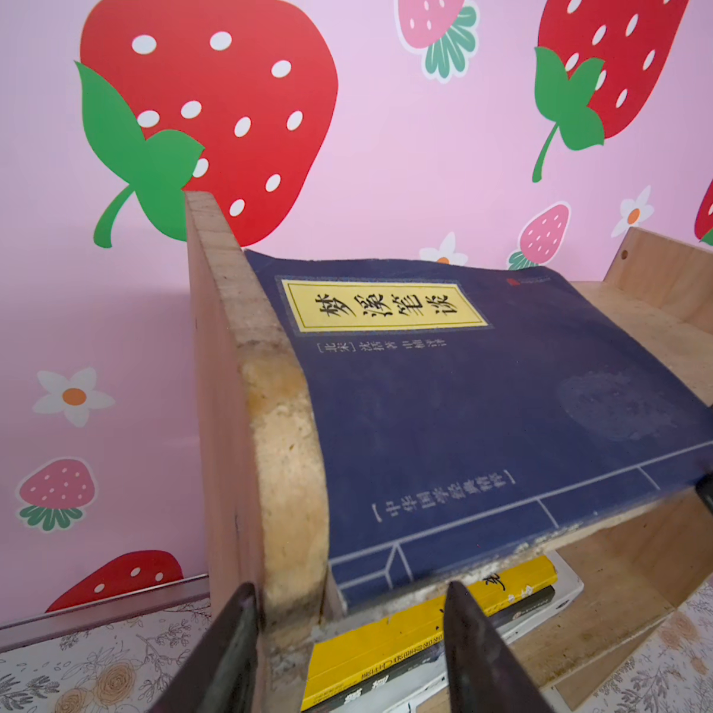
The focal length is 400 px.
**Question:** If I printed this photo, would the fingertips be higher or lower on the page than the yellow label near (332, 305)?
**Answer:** Lower

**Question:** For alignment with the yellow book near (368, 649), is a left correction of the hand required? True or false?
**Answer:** False

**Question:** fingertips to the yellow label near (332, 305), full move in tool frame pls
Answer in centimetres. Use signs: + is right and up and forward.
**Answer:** [-0.7, 3.7, 10.0]

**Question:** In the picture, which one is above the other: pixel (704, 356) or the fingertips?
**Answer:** Pixel (704, 356)

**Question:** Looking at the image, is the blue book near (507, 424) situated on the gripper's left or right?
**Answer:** right

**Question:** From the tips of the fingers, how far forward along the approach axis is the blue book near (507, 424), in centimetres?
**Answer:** 5.6

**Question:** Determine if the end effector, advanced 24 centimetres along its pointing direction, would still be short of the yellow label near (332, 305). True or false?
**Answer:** False

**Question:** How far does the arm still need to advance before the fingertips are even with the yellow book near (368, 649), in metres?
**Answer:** 0.082

